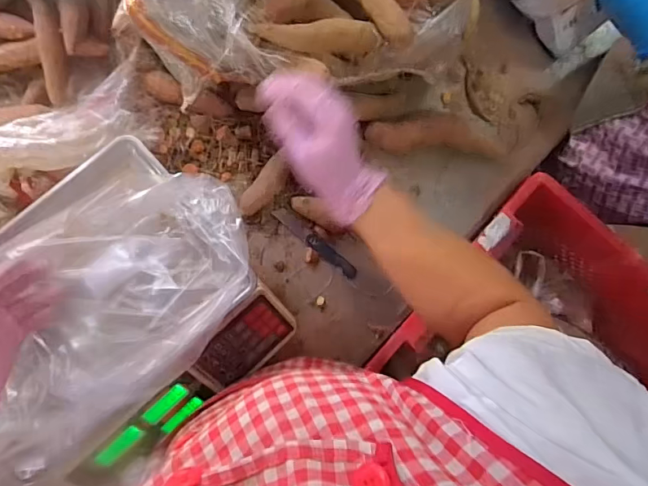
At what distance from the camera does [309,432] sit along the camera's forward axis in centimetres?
27.9

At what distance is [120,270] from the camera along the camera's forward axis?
0.491 m

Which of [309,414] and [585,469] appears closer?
[585,469]

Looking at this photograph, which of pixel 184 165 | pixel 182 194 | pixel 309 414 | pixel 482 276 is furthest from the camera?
pixel 184 165

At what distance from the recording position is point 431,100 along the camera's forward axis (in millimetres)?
723

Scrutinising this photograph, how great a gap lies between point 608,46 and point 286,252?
65.1 cm

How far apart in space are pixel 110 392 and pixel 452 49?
23.25 inches

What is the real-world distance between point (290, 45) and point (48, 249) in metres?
0.366

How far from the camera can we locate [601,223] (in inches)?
29.67

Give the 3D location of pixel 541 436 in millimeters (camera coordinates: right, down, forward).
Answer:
(111, 99, 232)

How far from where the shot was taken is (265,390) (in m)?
0.323

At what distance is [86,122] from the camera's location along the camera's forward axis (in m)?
0.550

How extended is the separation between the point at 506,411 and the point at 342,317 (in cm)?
42.1

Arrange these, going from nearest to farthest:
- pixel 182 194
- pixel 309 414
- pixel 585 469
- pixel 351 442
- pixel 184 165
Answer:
pixel 585 469, pixel 351 442, pixel 309 414, pixel 182 194, pixel 184 165

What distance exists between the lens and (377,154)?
671 millimetres

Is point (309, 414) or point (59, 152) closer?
point (309, 414)

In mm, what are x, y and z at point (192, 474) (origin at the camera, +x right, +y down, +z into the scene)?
(-84, 147, 284)

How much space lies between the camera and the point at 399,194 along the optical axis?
0.678 m

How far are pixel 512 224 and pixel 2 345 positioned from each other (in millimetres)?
669

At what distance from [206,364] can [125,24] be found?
413 mm

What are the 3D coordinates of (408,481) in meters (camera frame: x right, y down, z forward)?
(0.043, 0.122, 0.231)

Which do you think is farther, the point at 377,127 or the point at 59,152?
the point at 377,127

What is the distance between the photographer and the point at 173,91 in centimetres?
62.9
